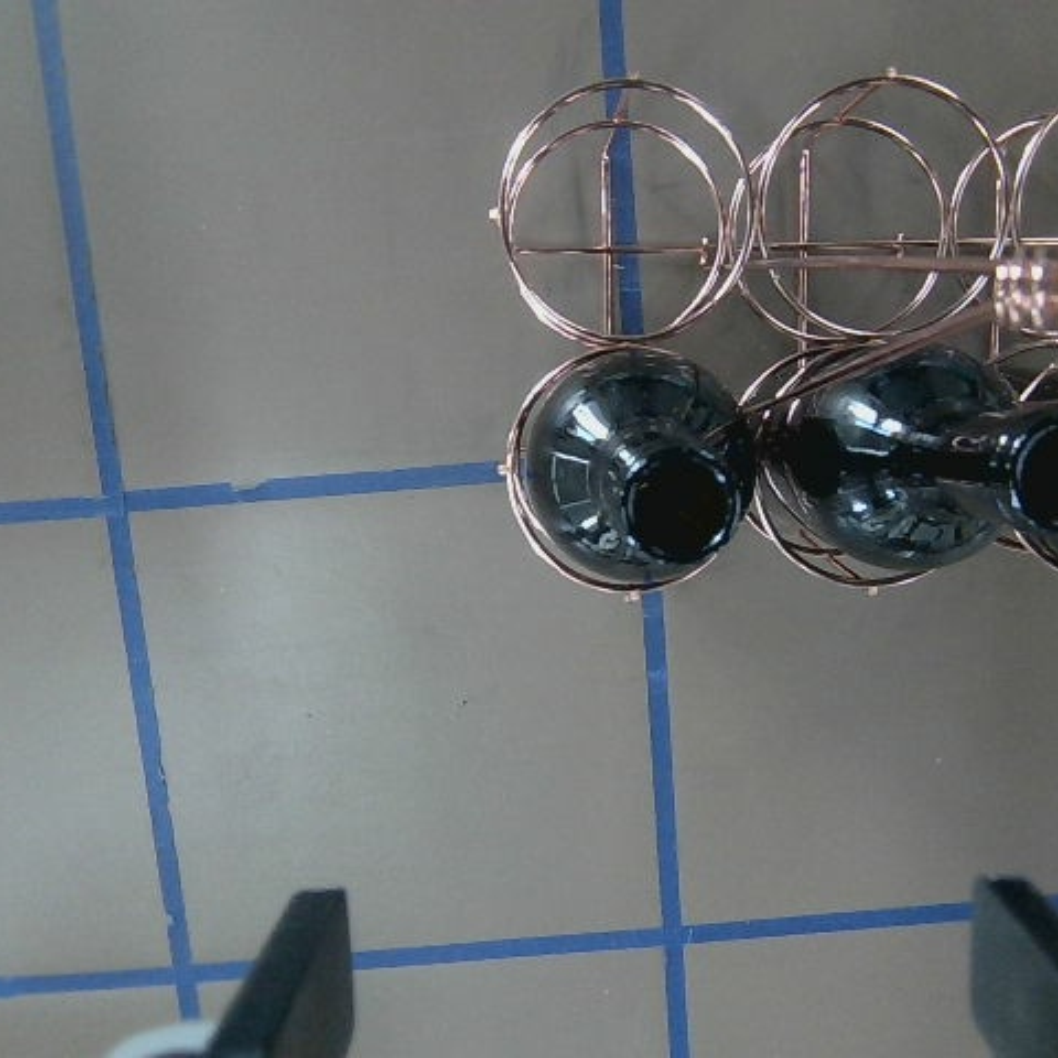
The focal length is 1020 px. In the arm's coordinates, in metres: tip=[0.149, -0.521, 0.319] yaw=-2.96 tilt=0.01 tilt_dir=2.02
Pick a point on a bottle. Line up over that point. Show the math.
Bottle: pixel (629, 472)
Where the gripper would land: (603, 583)
Offset right in the image ≈ 0.001 m
Offset up in the image ≈ 0.064 m
Image right, in the arm's axes = (cos(yaw), sin(yaw)) = (cos(-2.96), sin(-2.96)) = (-0.984, -0.181)
Image up, in the arm's axes = (-sin(yaw), cos(yaw)) = (0.181, -0.984)
Move = offset right * image right + offset up * image up = 0.001 * (-0.984, -0.181) + 0.064 * (0.181, -0.984) = (0.011, -0.063) m
Target = tip + move = (0.149, -0.521) + (0.011, -0.063) = (0.160, -0.584) m
Distance to move = sqrt(0.011^2 + (-0.063)^2) = 0.064 m
Already lined up (within 0.02 m)? 0.064 >= 0.02, so no
